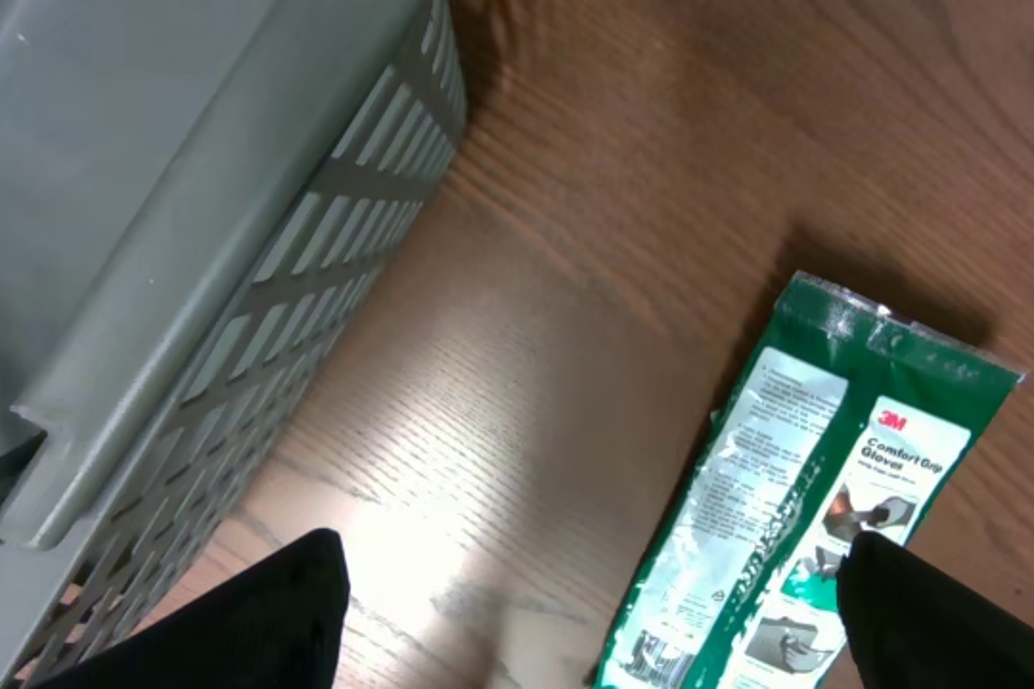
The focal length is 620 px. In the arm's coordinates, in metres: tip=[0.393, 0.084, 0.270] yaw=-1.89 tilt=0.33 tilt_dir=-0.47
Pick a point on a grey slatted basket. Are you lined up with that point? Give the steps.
Grey slatted basket: at (117, 552)
Where the gripper would land: (565, 339)
Error right in the picture ≈ -0.141 m
Error up in the picture ≈ -0.045 m
Picture right, in the arm's axes = (cos(yaw), sin(yaw)) = (cos(-1.89), sin(-1.89)) = (-0.314, -0.949)
Picture up, in the arm's axes = (-sin(yaw), cos(yaw)) = (0.949, -0.314)
Move = error right × picture right + error up × picture up = -0.141 × (-0.314, -0.949) + (-0.045) × (0.949, -0.314) = (0.002, 0.148) m
New position = tip + move = (0.393, 0.084) + (0.002, 0.148) = (0.395, 0.232) m
Distance to move = √(0.002² + 0.148²) = 0.148 m
Lined up (within 0.02 m)? 0.148 ≥ 0.02, so no
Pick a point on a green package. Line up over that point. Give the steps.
Green package: at (866, 399)
Where the gripper would land: (565, 339)
Error right in the picture ≈ 0.165 m
Error up in the picture ≈ -0.028 m
Picture right, in the arm's axes = (cos(yaw), sin(yaw)) = (cos(-1.89), sin(-1.89)) = (-0.314, -0.949)
Picture up, in the arm's axes = (-sin(yaw), cos(yaw)) = (0.949, -0.314)
Move = error right × picture right + error up × picture up = 0.165 × (-0.314, -0.949) + (-0.028) × (0.949, -0.314) = (-0.078, -0.148) m
New position = tip + move = (0.393, 0.084) + (-0.078, -0.148) = (0.315, -0.064) m
Distance to move = √((-0.078)² + (-0.148)²) = 0.167 m
Lined up already (within 0.02 m)? 0.167 ≥ 0.02, so no
